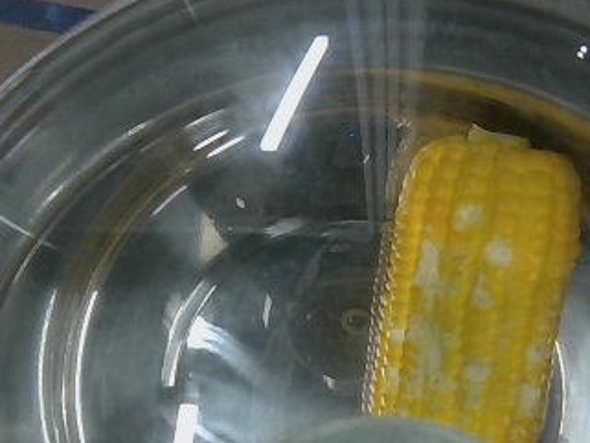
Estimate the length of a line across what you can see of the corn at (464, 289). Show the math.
Real size: about 4.9 cm
Edge pixels: (384, 273), (560, 310)
Size in pixels = sqrt((560 - 384)^2 + (310 - 273)^2) = 180 px
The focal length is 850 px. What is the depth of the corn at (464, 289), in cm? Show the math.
Depth = focal length * real size / size in pixels = 850 * 4.9 / 180 = 23.1 cm
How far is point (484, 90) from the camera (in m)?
0.214
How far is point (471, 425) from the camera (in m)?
0.232
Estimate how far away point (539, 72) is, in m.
0.205
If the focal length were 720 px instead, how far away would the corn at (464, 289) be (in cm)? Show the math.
Depth = focal length * real size / size in pixels = 720 * 4.9 / 180 = 19.6 cm
